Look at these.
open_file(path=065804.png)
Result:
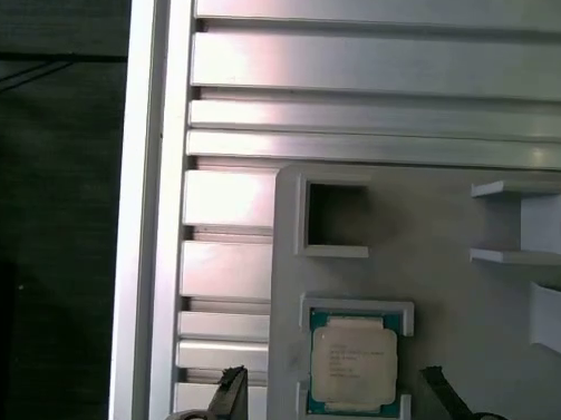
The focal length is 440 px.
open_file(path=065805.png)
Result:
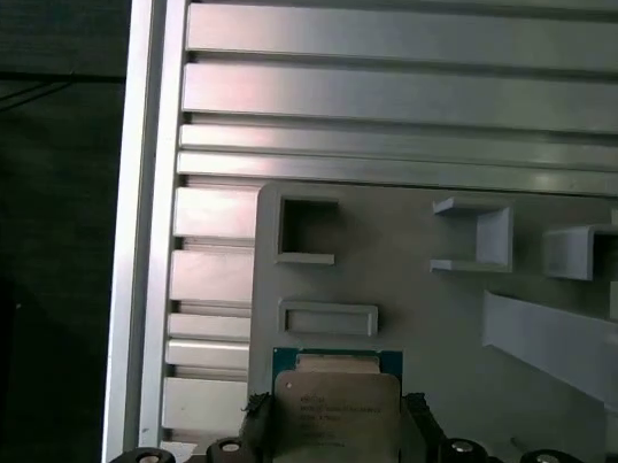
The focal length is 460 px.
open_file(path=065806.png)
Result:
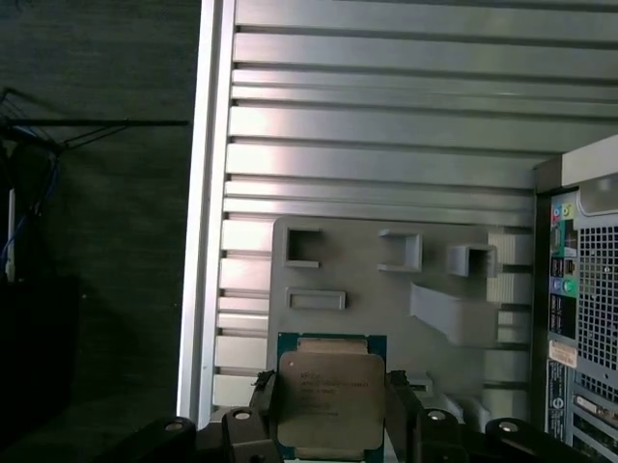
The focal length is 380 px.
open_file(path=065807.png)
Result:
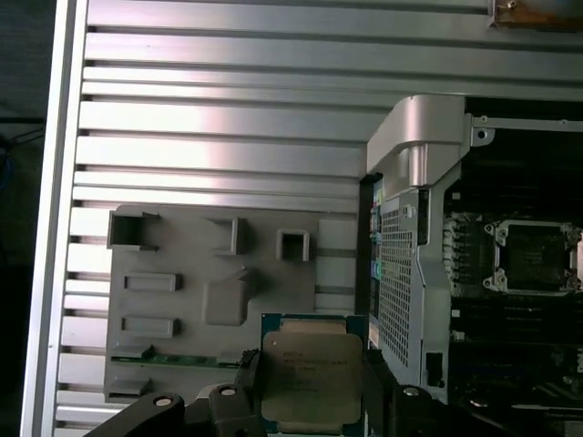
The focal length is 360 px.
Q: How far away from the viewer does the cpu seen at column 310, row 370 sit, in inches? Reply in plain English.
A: Somewhere near 6.0 inches.
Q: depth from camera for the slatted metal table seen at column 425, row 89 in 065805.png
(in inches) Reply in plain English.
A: The slatted metal table seen at column 425, row 89 in 065805.png sits about 11.3 inches away.
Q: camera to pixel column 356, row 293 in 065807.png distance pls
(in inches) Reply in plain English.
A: Around 14.5 inches.
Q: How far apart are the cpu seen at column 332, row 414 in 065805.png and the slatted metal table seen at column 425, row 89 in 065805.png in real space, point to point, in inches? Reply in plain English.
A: That's roughly 8.4 inches.
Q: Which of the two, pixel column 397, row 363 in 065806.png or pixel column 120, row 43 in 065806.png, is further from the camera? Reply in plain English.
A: Pixel column 120, row 43 in 065806.png, by depth.
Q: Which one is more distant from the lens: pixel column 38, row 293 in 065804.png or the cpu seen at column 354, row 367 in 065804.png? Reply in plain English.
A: Pixel column 38, row 293 in 065804.png, I'd say.
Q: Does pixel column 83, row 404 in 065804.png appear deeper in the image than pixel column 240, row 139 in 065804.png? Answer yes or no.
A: yes
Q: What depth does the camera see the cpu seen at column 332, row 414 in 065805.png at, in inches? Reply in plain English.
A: 5.9 inches from the camera.
